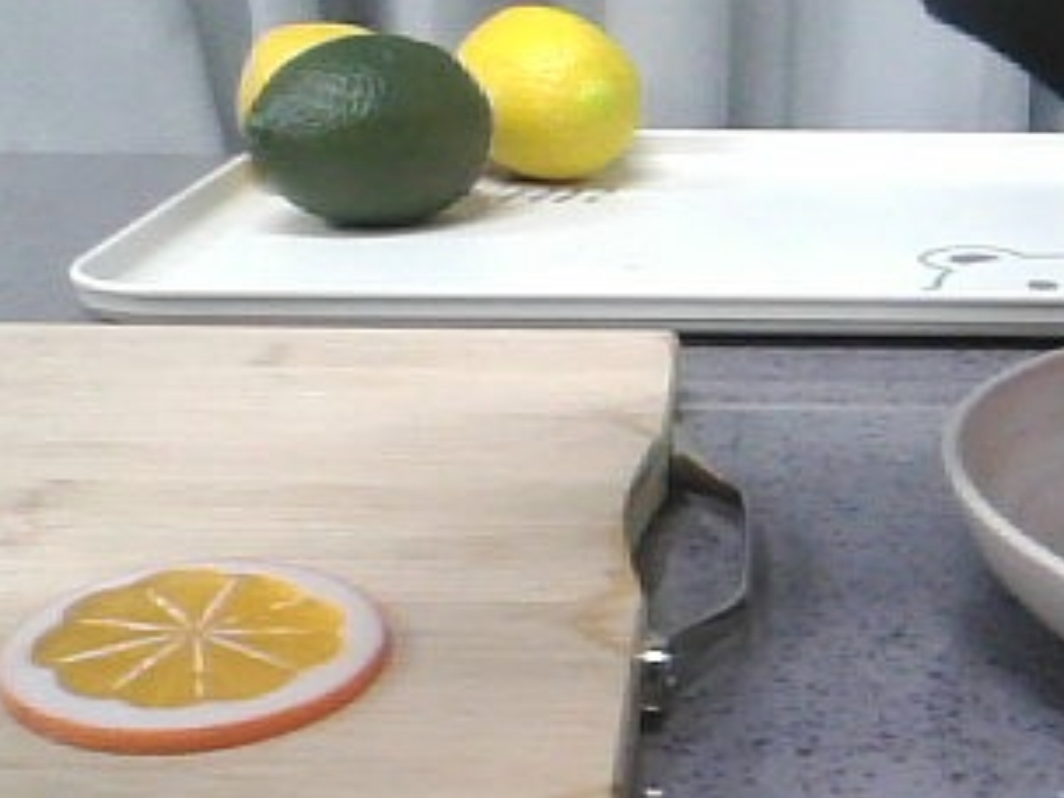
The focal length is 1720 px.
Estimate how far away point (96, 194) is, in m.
0.76
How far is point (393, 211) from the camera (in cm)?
58.8
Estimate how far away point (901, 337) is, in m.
0.48
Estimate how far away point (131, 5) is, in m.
0.73
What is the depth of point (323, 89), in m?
0.57
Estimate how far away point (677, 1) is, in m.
0.73
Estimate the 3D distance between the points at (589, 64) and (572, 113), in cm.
2.0
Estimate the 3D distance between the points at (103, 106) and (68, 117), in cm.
1.7
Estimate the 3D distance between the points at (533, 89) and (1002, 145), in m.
0.20
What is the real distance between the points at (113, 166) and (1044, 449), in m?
0.54
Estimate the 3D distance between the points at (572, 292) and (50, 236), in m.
0.40
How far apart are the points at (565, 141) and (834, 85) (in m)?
0.18
